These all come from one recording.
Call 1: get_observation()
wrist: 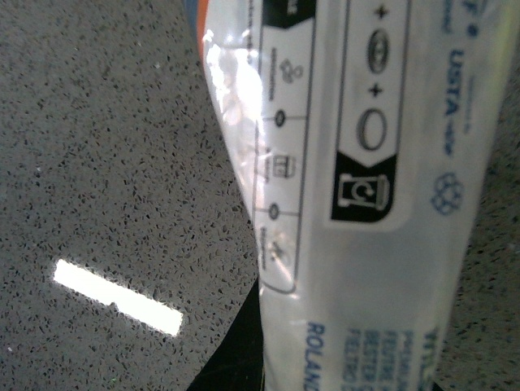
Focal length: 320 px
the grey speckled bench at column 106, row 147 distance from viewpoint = 7.1 inches
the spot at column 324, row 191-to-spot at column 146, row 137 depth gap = 4.4 inches
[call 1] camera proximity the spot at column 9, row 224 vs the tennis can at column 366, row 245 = the tennis can at column 366, row 245
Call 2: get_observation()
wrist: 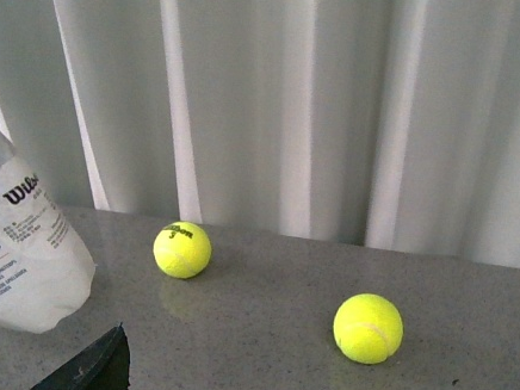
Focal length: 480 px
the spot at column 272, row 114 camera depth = 25.5 inches
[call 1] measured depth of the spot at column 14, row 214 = 7.8 inches
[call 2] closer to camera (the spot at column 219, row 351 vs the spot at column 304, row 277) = the spot at column 219, row 351
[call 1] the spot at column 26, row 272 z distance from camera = 7.7 inches
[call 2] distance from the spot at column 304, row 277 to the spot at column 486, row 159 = 10.9 inches
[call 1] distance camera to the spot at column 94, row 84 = 7.2 inches
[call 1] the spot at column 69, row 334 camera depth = 7.3 inches
